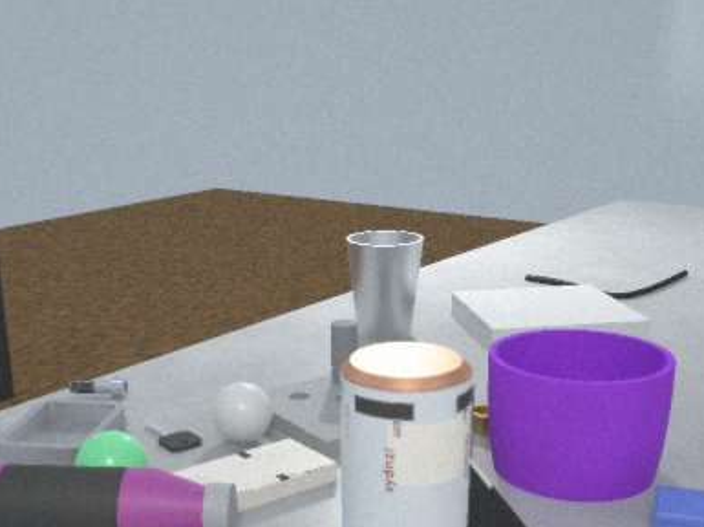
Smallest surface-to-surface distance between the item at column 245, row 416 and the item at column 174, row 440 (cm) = 1.2
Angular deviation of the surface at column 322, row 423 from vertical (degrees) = 90
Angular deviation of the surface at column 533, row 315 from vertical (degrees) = 90
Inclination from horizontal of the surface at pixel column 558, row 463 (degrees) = 84
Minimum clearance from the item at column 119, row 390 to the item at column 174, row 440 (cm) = 5.8
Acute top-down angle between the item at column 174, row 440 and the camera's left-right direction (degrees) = 50
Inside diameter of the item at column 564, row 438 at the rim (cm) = 9.8
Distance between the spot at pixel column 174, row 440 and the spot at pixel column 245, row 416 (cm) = 5.5
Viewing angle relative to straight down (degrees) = 77
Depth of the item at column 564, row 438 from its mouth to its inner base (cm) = 6.8
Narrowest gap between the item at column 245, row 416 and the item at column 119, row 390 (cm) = 10.5
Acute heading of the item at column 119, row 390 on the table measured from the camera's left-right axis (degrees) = 4
